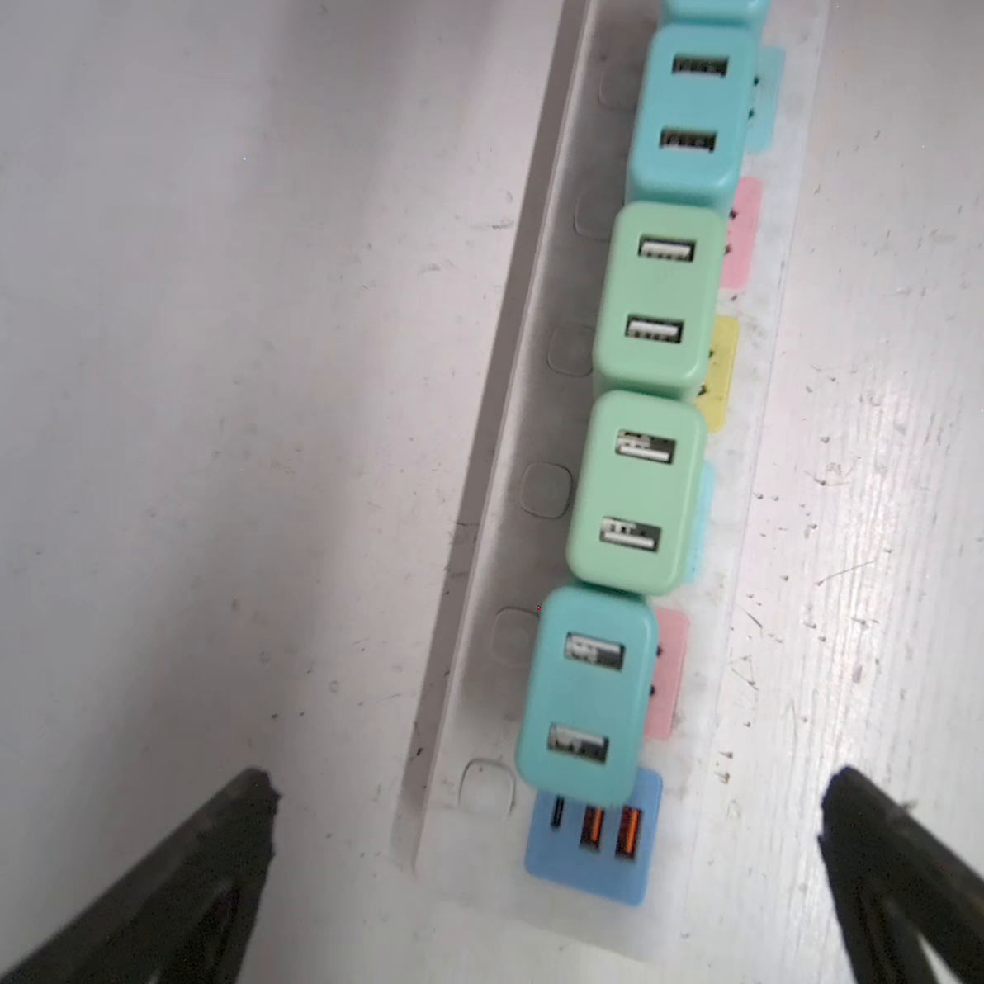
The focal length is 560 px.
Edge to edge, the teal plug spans 2.5 cm.
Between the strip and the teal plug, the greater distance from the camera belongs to the strip.
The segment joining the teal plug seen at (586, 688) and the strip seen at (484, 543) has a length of 6.3 cm.
